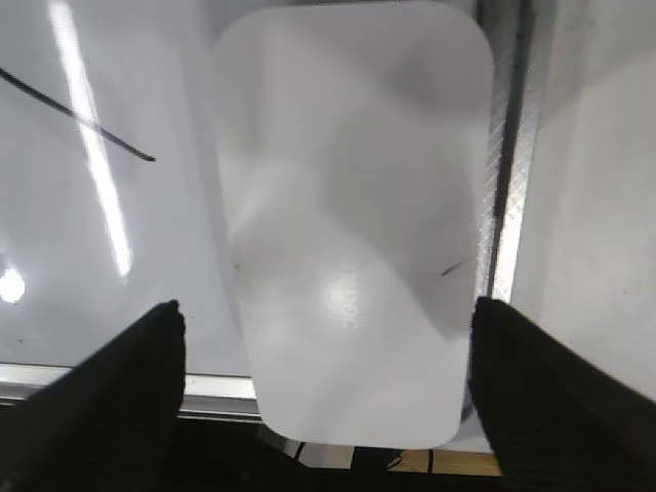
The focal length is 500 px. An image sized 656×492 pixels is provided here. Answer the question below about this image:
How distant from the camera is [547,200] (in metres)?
0.153

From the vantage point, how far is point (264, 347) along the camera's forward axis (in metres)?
0.141

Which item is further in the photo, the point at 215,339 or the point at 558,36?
the point at 215,339

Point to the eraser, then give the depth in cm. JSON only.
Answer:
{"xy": [354, 226], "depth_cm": 12.1}

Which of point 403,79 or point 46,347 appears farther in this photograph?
point 46,347

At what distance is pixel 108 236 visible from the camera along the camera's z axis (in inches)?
6.61

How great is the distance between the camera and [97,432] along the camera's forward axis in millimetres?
79

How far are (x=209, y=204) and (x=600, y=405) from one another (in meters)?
0.119

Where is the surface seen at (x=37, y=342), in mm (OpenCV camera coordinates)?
(-112, 44, 194)

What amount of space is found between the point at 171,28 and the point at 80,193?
62 mm

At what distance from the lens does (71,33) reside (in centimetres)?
13.8

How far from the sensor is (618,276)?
0.534 feet

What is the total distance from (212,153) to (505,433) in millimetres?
106

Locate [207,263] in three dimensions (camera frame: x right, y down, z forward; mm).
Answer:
(-41, 12, 169)

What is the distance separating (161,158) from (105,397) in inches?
3.41

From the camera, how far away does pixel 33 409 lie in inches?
3.00

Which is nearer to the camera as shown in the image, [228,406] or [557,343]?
[557,343]

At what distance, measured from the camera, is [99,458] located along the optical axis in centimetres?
8.0
